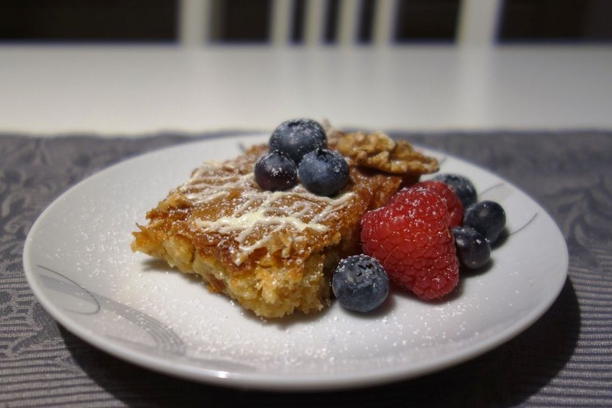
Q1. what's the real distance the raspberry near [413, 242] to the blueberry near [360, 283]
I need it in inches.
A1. About 0.9 inches.

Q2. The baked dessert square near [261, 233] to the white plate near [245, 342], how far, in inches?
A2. That's roughly 1.4 inches.

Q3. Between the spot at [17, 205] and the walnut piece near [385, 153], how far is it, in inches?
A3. I'd say 5.3 inches.

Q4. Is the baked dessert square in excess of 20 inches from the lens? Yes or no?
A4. No.

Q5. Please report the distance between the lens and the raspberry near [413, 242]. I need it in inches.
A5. Its depth is about 10.0 inches.

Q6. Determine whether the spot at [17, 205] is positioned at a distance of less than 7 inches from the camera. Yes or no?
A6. No.

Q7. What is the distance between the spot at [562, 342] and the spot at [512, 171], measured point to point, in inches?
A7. I get 5.2 inches.

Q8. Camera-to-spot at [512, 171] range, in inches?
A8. Looks like 14.3 inches.

